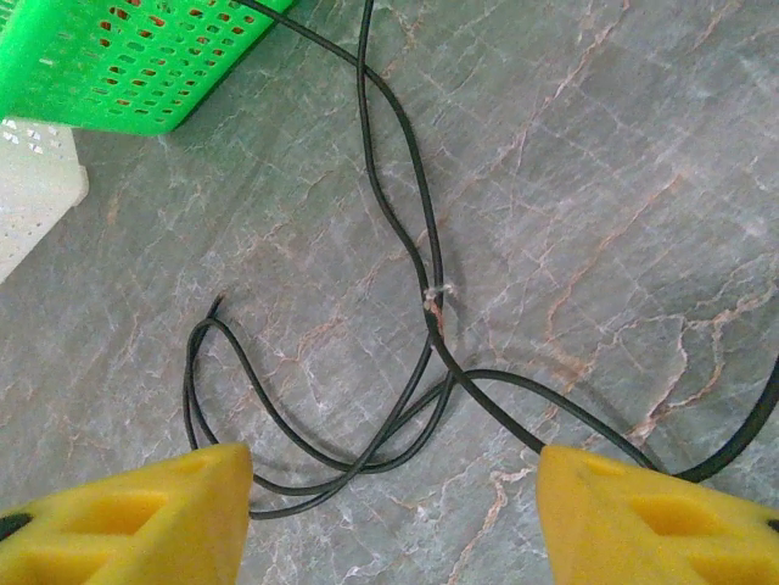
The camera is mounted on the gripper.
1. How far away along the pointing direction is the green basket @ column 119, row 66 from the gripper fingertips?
I'd say 146mm.
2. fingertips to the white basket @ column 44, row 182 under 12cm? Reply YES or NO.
NO
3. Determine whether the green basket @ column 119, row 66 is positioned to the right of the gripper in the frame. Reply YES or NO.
NO
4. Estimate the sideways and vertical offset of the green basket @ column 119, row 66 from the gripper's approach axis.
It's 114mm left and 70mm up in the gripper's frame.
